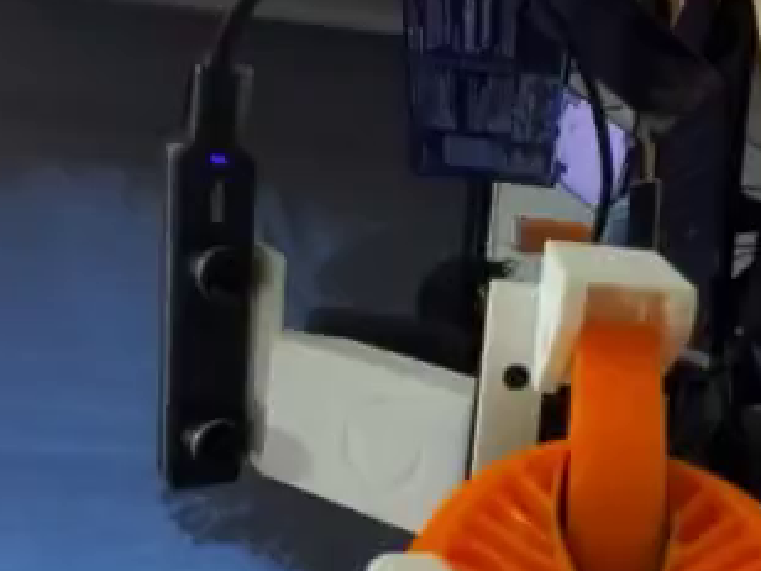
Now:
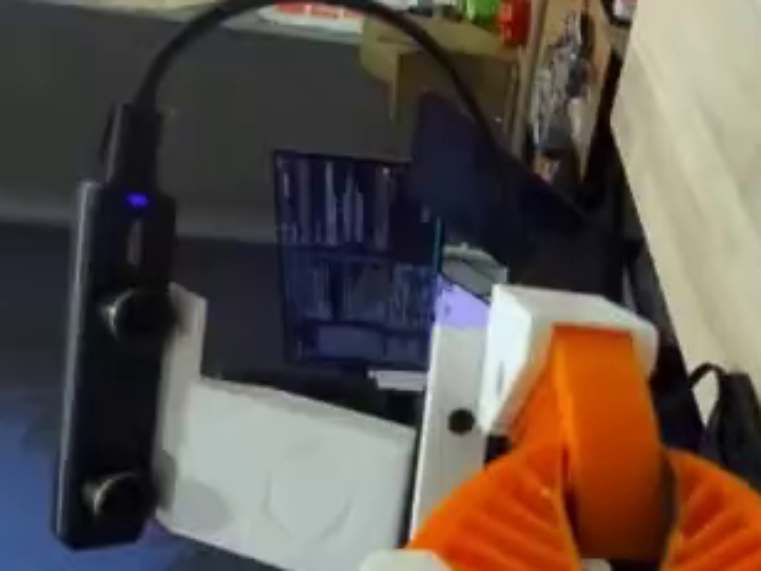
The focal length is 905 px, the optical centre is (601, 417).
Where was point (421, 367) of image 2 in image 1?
[546, 183]
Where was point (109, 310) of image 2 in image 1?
[197, 265]
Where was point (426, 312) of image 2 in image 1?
[551, 126]
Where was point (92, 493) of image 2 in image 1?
[190, 438]
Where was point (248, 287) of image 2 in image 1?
[377, 88]
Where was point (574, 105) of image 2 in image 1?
out of view
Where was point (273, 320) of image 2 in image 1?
[401, 119]
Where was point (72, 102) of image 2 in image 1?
out of view
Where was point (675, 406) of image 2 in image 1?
out of view
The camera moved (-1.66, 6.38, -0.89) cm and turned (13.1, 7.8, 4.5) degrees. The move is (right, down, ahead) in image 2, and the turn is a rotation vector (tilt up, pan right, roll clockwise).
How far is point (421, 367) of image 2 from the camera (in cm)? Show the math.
Match in image 1: (546, 183)
Lens distortion: small
Without the rotation = (546, 183) rotated by (-13.1, -7.8, -4.5) degrees = (414, 402)
Disparity in y = 402 - 367 = 35 px
Pixels from centre = 402 - 417 = -15 px
Depth = (focal length * move down - pixels from centre * move ahead) / disparity = (905 * 6.38 - (-15) * (-0.89)) / 35 = (5773.9 - 13.35) / 35 = 5760.55 / 35 = 164.6 cm
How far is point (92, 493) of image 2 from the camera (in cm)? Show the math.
Match in image 1: (190, 438)
Lens distortion: small
Without the rotation = (190, 438) rotated by (-13.1, -7.8, -4.5) degrees = (22, 702)
Disparity in y = 702 - 493 = 209 px
Pixels from centre = 702 - 417 = 285 px
Depth = (focal length * move down - pixels from centre * move ahead) / disparity = (905 * 6.38 - 285 * (-0.89)) / 209 = (5773.9 - (-253.65)) / 209 = 6027.55 / 209 = 28.8 cm
